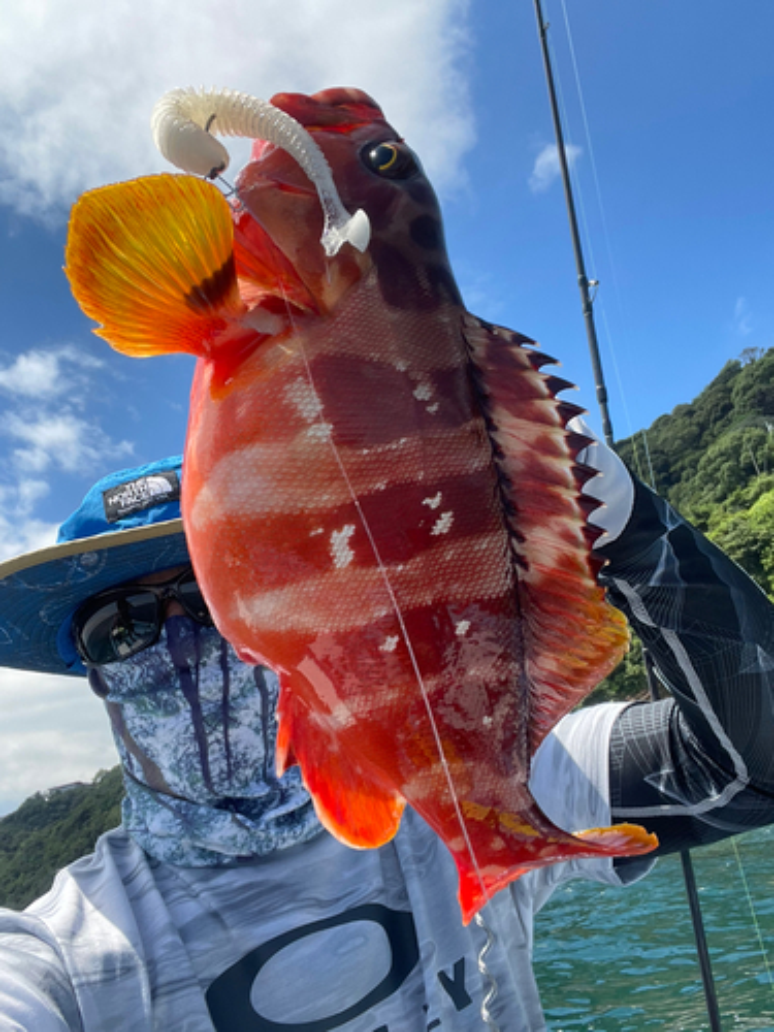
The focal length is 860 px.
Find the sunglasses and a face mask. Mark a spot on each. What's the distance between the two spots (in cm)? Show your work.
Sunglasses: at (133, 618), depth ≈ 75.6 cm
Face mask: at (201, 750), depth ≈ 72.8 cm
Difference across the image ≈ 12.6 cm
Depth difference = 75.6 − 72.8 = 2.8 cm
Total distance = √(difference across the image² + depth difference²) = √(12.6² + 2.8²) = 12.9 cm
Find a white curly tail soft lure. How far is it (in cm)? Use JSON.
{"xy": [252, 122], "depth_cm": 40.0}
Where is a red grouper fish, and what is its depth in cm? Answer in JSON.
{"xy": [370, 486], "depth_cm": 41.3}
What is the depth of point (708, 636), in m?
0.68
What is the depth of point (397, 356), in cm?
42.9
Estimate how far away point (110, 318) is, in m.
0.41
